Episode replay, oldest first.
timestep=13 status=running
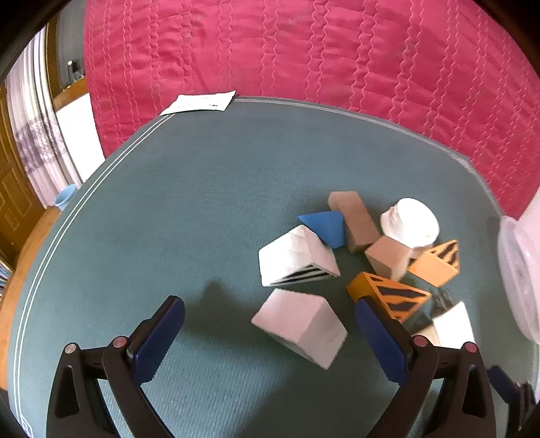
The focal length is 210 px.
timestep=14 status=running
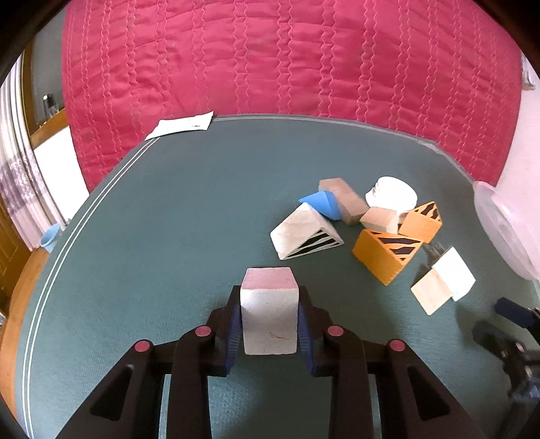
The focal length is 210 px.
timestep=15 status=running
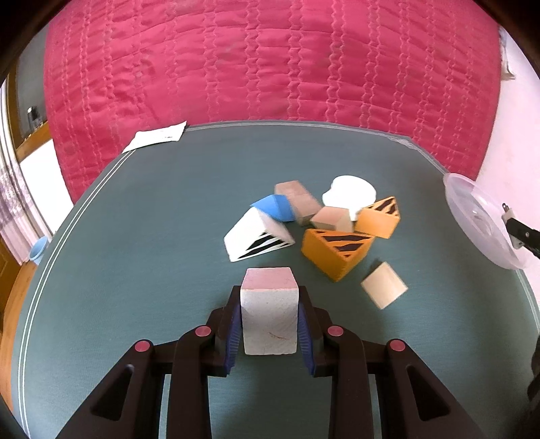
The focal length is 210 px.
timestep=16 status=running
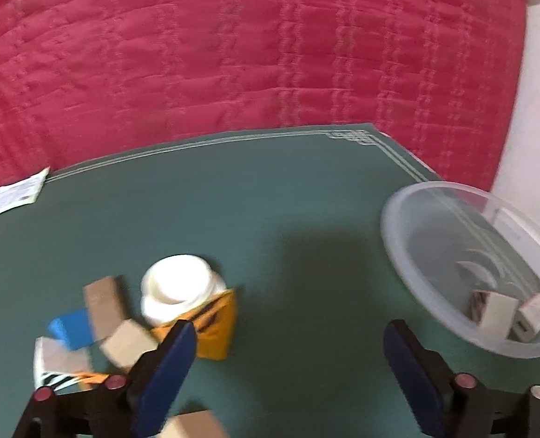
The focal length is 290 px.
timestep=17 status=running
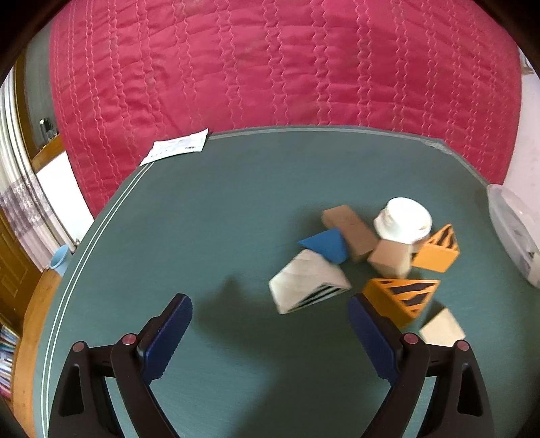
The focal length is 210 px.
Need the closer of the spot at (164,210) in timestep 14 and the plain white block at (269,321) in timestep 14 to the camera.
The plain white block at (269,321) in timestep 14.
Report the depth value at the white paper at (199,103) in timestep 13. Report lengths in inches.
13.9 inches.
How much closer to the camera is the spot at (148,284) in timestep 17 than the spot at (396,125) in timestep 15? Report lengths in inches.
11.7 inches.
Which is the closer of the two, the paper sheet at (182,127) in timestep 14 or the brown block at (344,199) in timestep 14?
The brown block.
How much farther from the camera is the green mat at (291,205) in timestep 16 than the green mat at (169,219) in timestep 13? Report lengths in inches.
5.5 inches.
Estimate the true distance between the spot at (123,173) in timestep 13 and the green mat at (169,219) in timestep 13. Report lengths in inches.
5.2 inches.
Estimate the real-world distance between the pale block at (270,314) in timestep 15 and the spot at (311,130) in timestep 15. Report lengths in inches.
16.7 inches.
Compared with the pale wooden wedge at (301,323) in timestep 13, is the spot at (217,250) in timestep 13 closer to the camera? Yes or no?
No.
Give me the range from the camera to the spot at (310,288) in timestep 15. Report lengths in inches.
6.2 inches.
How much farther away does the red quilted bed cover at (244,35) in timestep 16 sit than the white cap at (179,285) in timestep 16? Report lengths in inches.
8.1 inches.
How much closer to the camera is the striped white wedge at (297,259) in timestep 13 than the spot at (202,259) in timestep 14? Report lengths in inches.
1.2 inches.
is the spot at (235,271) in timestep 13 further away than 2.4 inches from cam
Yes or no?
Yes.
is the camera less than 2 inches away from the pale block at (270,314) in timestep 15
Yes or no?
No.
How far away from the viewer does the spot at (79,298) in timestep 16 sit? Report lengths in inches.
8.4 inches.
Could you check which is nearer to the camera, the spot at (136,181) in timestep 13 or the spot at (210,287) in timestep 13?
The spot at (210,287) in timestep 13.
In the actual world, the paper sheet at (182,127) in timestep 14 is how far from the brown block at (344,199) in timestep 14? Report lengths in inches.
15.1 inches.
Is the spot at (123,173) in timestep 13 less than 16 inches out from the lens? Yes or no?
Yes.
